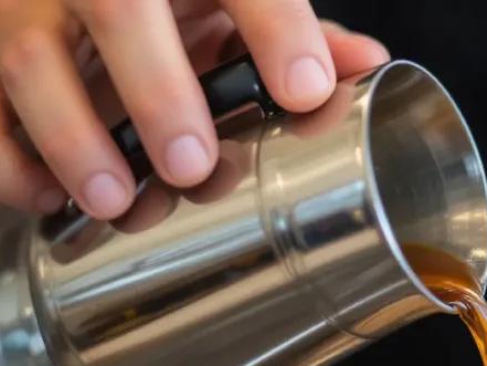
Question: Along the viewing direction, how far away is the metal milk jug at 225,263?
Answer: 47.2 centimeters.

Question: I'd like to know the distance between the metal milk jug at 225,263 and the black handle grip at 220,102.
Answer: 4.5 centimeters.

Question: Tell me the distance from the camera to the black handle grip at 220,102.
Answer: 48.7 centimeters.

